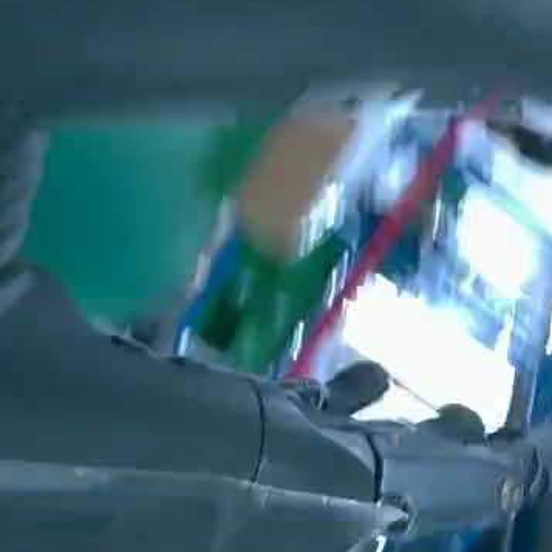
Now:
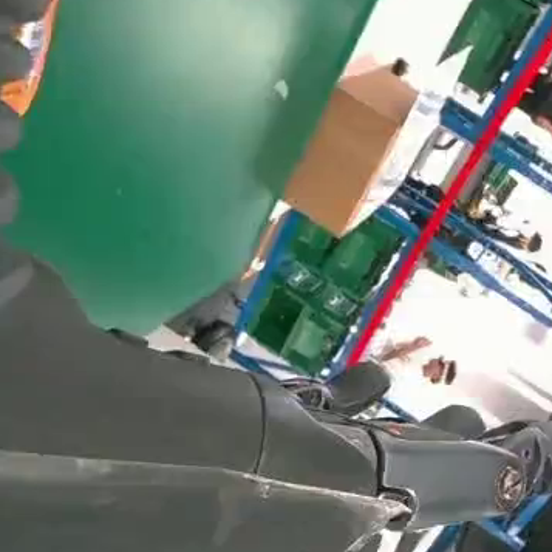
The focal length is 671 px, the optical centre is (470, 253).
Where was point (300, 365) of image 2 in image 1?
hidden
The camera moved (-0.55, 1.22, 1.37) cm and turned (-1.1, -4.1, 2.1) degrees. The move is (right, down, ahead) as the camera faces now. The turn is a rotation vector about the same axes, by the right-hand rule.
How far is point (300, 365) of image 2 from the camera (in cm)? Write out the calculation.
Same point in image 1: hidden, so can't triangulate
Depth by eye: about 333.1 cm
